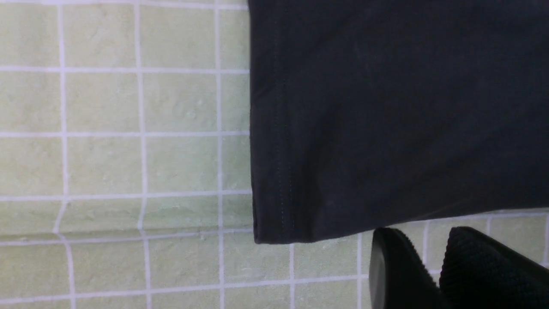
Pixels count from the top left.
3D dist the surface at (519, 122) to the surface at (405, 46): 10 cm
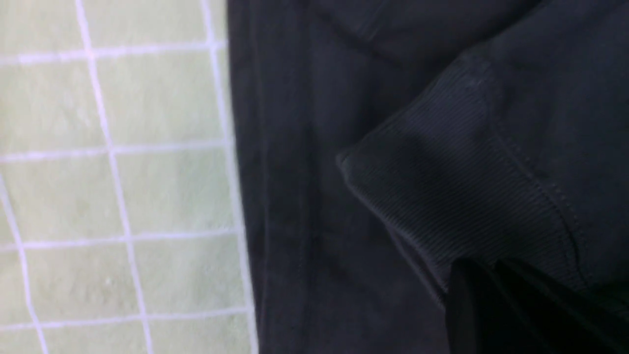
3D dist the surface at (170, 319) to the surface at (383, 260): 10 cm
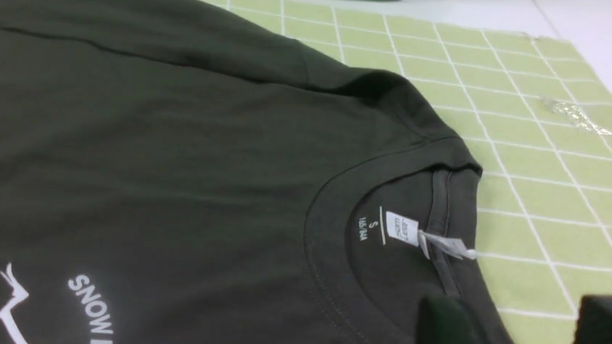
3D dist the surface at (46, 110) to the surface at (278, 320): 20 cm
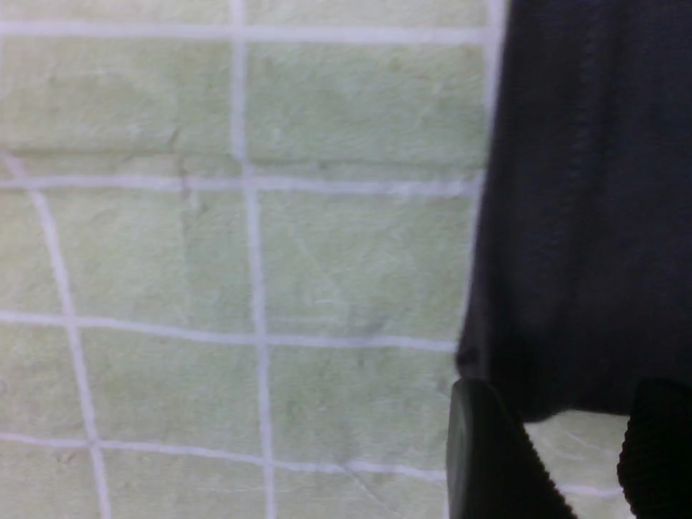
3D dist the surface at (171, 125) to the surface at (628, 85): 9 cm
